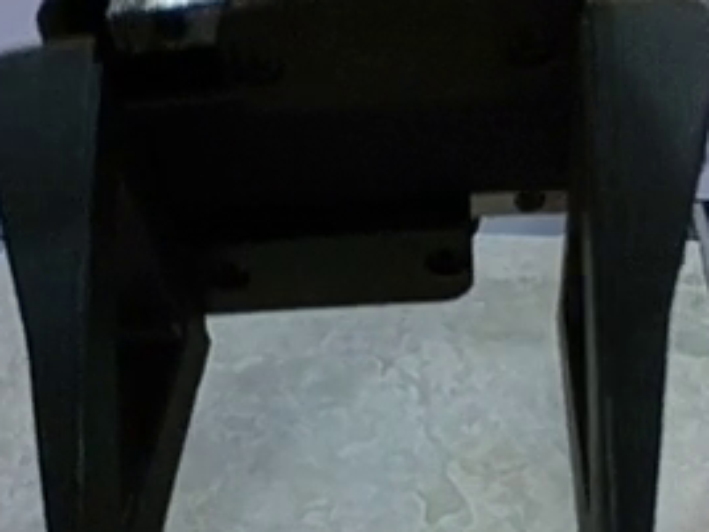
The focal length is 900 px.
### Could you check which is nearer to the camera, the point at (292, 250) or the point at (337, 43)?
In the depth comparison of the point at (292, 250) and the point at (337, 43), the closer one is the point at (337, 43).

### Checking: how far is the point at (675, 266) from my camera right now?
The image puts the point at (675, 266) at a depth of 105 mm.

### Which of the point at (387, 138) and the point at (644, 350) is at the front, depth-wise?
Of the point at (387, 138) and the point at (644, 350), the shallower in depth is the point at (644, 350).

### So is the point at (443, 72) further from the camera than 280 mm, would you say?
No

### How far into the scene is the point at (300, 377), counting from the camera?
The image puts the point at (300, 377) at a depth of 669 mm.

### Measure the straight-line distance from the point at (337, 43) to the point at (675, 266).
The point at (675, 266) lies at a distance from the point at (337, 43) of about 57 mm.

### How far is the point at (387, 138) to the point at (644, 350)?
Straight-line distance, the point at (387, 138) to the point at (644, 350): 60 mm.

